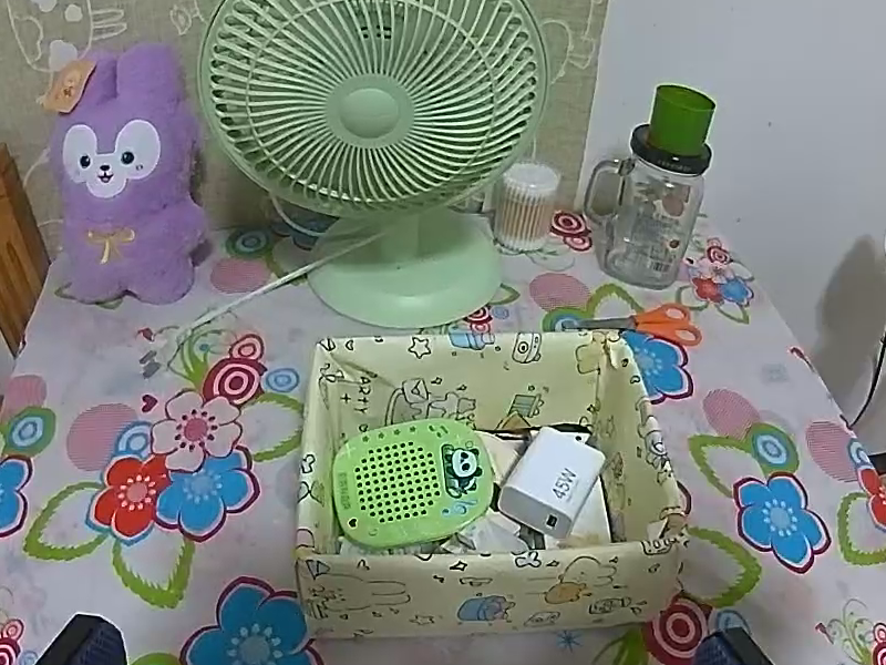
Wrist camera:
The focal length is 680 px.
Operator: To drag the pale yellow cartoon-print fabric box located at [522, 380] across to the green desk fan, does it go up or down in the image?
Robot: Up.
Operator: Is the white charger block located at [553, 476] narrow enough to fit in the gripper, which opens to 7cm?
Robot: Yes.
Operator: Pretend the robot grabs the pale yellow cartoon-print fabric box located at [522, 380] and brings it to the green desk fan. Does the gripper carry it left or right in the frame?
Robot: Left.
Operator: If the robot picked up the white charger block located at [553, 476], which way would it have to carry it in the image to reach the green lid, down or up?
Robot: Up.
